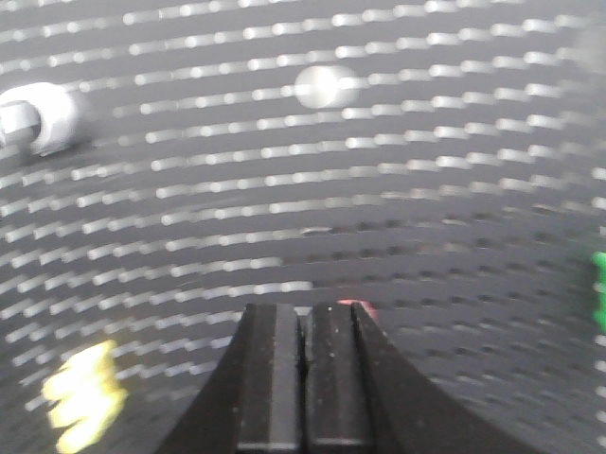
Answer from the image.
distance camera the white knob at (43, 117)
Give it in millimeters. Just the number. 271
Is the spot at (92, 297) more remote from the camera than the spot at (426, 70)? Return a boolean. true
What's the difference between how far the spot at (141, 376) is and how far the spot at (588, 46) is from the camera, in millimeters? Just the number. 63
